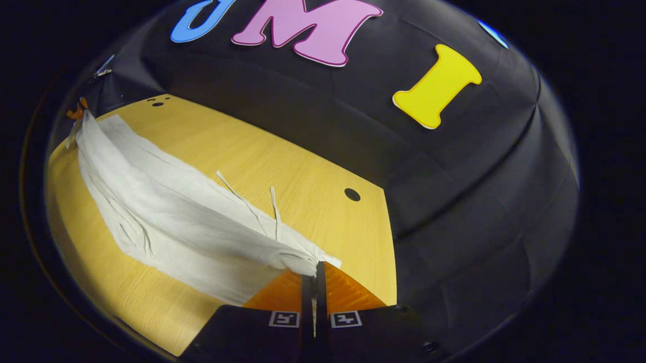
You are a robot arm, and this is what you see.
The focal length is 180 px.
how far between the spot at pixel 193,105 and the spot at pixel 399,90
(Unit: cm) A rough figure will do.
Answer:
It's about 75 cm.
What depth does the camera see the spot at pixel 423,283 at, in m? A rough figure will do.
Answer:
0.40 m or so.
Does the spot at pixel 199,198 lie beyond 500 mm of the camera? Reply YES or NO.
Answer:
NO
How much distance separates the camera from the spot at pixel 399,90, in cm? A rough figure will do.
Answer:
The camera is 42 cm from the spot at pixel 399,90.
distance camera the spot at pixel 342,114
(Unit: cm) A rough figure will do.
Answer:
About 52 cm.
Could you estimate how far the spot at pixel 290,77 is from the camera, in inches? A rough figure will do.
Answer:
18 in.
